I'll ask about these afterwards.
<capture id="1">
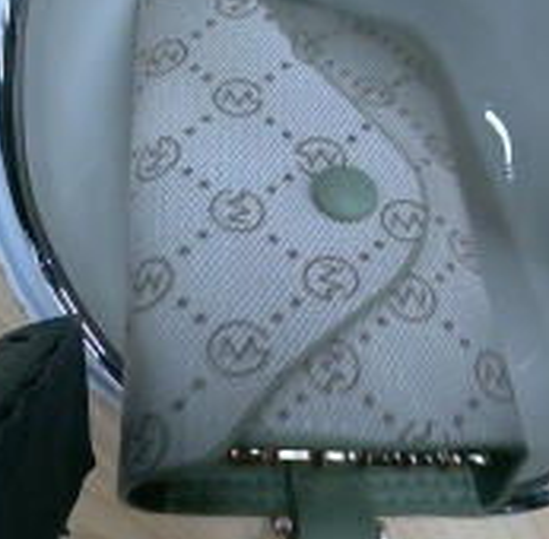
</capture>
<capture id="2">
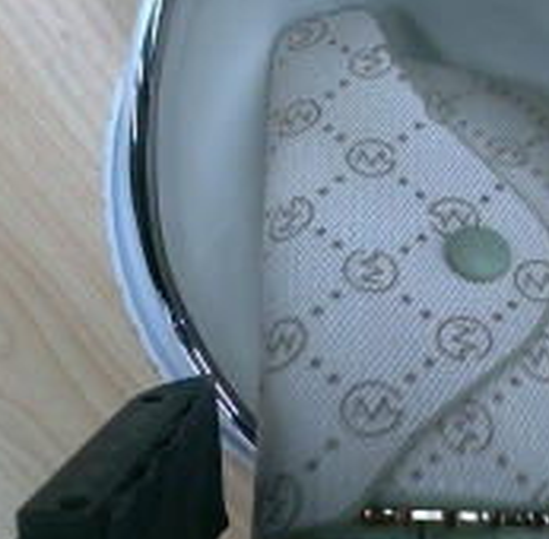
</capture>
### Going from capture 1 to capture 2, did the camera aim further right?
No.

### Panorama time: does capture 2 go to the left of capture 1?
Yes.

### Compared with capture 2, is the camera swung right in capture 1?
Yes.

